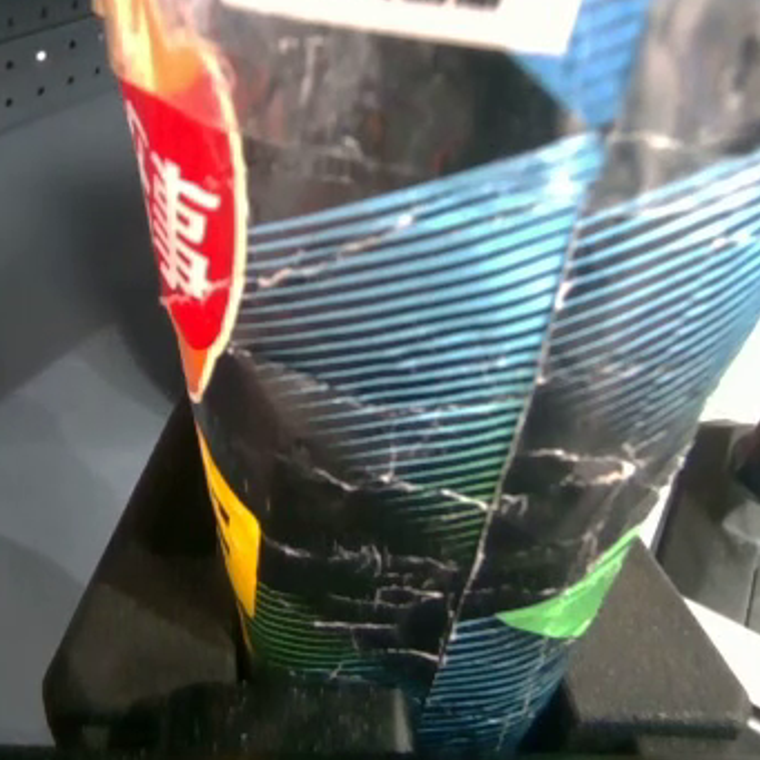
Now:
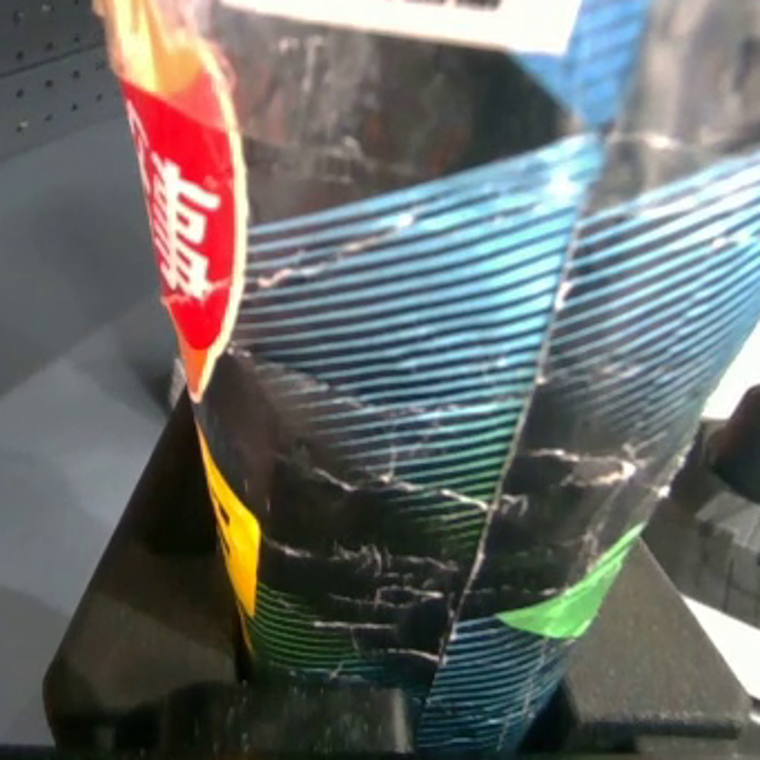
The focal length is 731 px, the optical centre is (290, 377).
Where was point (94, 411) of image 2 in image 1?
[117, 402]
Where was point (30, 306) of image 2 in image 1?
[48, 285]
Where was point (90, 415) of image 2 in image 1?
[113, 406]
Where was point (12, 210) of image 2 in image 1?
[29, 180]
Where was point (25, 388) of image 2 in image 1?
[45, 376]
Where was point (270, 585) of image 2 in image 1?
on the gripper
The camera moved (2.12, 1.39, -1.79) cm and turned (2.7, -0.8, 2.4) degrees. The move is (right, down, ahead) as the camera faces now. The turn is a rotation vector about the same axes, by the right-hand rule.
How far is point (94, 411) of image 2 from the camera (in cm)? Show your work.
Same point in image 1: (117, 402)
Lens distortion: small
Corrected for the turn = (117, 402) rotated by (-2.7, 0.8, -2.4) degrees = (129, 443)
Shift in x = 129 - 94 = 35 px
Pixels from centre = 129 - 290 = -161 px
Depth = (focal length * move right - pixels from centre * move ahead) / shift = (731 * 2.12 - (-161) * (-1.79)) / 35 = (1549.72 - 288.19) / 35 = 1261.53 / 35 = 36.0 cm
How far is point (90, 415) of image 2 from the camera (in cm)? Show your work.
Same point in image 1: (113, 406)
Lens distortion: small
Corrected for the turn = (113, 406) rotated by (-2.7, 0.8, -2.4) degrees = (125, 448)
Shift in x = 125 - 90 = 35 px
Pixels from centre = 125 - 290 = -165 px
Depth = (focal length * move right - pixels from centre * move ahead) / shift = (731 * 2.12 - (-165) * (-1.79)) / 35 = (1549.72 - 295.35) / 35 = 1254.37 / 35 = 35.8 cm
